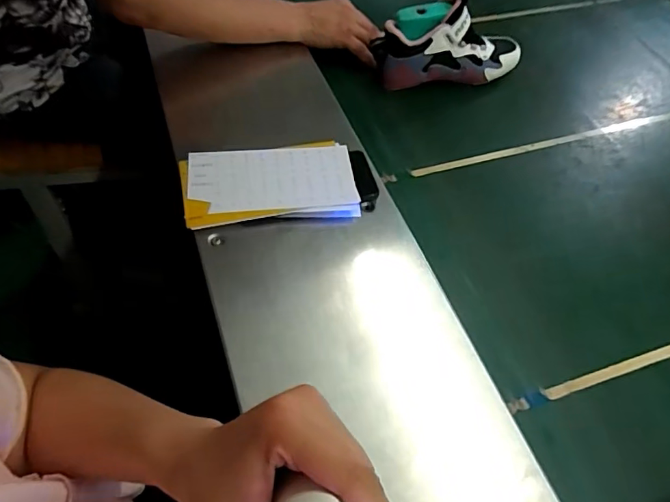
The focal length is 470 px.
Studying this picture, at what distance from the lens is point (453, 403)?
441 mm

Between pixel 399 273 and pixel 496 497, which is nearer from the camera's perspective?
pixel 496 497

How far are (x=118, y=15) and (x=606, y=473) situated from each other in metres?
0.784

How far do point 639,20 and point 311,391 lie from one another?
1013mm

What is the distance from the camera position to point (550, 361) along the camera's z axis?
1.670 feet

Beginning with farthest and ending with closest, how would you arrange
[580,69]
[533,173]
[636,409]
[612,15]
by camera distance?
[612,15], [580,69], [533,173], [636,409]

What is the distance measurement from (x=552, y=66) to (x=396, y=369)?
0.621 meters

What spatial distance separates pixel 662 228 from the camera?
0.624 metres

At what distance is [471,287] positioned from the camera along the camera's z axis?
55.7 centimetres

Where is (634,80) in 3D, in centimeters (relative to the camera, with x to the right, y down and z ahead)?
(48.8, -28.0, 80.8)

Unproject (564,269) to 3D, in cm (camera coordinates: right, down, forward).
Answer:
(26.9, 2.2, 57.7)

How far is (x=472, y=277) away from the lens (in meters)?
0.564

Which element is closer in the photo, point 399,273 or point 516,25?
point 399,273

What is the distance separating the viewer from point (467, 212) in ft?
2.044

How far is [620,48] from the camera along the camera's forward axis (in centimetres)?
85.7

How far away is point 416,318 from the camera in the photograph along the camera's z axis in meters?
0.489

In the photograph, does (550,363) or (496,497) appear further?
(550,363)

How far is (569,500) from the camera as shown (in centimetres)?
43.0

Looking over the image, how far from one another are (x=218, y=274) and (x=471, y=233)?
1.035ft

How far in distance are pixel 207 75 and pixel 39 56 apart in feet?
0.859

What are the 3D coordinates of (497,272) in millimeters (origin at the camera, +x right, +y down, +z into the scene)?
(190, 26, 571)

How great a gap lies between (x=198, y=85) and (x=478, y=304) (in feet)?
1.739

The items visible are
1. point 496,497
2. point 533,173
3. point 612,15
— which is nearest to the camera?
point 496,497
